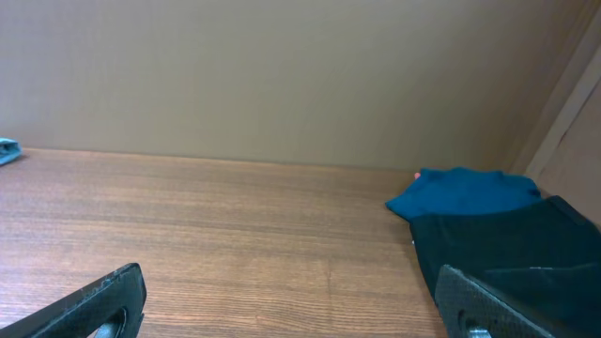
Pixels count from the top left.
1. To set a sponge in the opposite half of the image from the dark fabric seen at (457,192), should the robot put it in the right or left half?
left
2. Pushing it toward the image centre, which direction does the black garment seen at (527,249) go: right or left?
left
